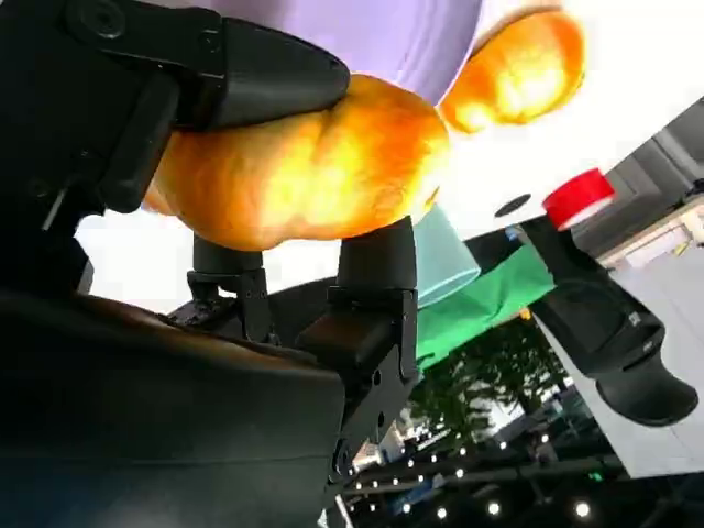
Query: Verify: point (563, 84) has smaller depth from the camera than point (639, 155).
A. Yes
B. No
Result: A
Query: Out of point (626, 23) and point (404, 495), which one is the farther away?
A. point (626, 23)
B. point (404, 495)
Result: B
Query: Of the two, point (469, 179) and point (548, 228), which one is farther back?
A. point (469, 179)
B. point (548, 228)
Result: B
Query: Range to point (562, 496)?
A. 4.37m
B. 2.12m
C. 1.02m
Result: A
